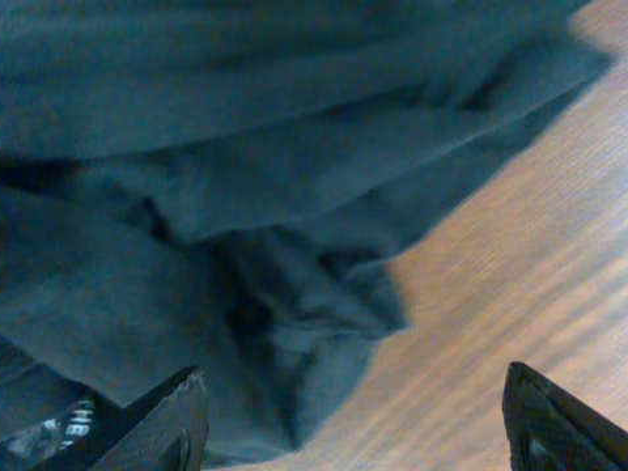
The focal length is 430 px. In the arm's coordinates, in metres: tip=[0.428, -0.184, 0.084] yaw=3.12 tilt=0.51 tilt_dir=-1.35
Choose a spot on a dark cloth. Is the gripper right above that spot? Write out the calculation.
Dark cloth: pixel (207, 151)
Spot straight below the gripper: (381, 326)
Gap right in the picture ≈ -0.070 m
Gap up in the picture ≈ 0.071 m
Picture right, in the arm's axes = (cos(yaw), sin(yaw)) = (cos(3.12), sin(3.12)) = (-1.000, 0.022)
Picture up, in the arm's axes = (-sin(yaw), cos(yaw)) = (-0.022, -1.000)
Move = gap right · picture right + gap up · picture up = -0.070 · (-1.000, 0.022) + 0.071 · (-0.022, -1.000) = (0.068, -0.073) m
Goal = tip + move = (0.428, -0.184) + (0.068, -0.073) = (0.496, -0.257) m
Length of the move = √(0.068² + (-0.073)²) = 0.100 m
Lined up (within 0.02 m)? 0.100 ≥ 0.02, so no
